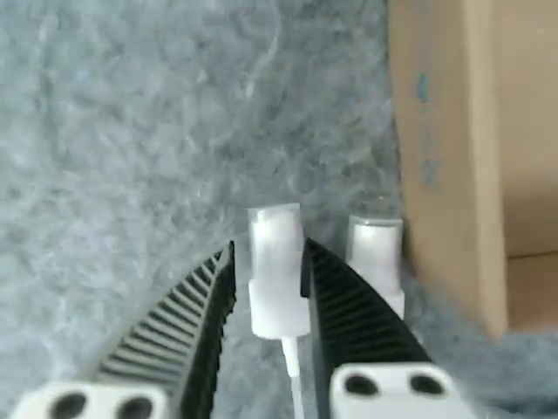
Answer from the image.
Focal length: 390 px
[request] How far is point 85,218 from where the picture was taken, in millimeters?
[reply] ~139 mm.
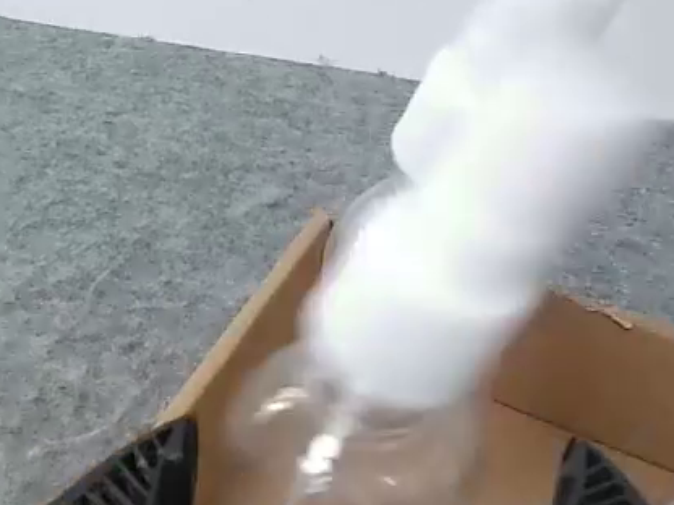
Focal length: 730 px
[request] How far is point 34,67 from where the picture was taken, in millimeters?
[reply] ~367 mm.
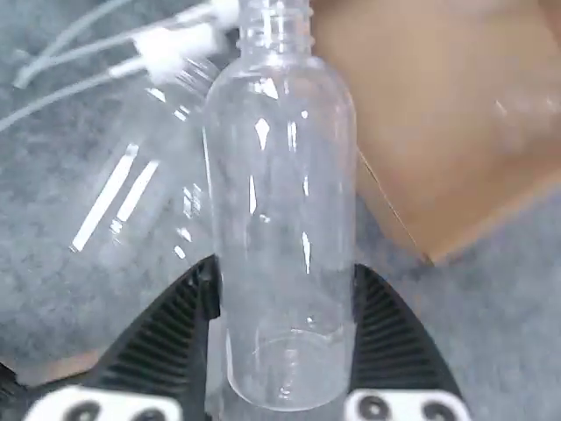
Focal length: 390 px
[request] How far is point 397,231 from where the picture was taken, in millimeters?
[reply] ~217 mm.
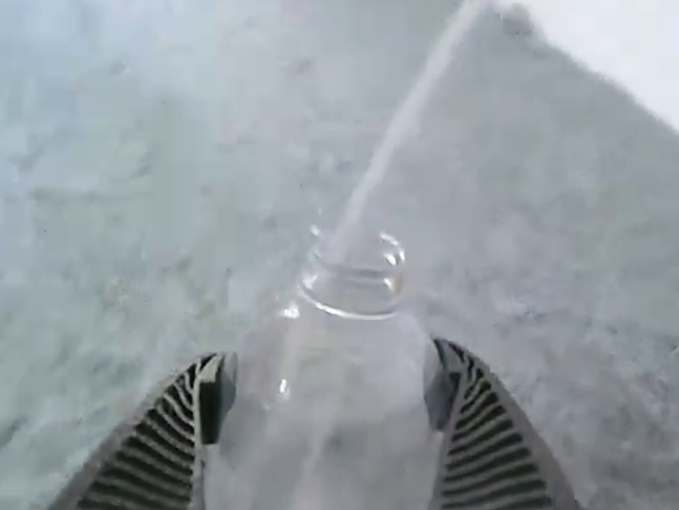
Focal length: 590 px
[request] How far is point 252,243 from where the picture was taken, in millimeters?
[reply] ~280 mm.
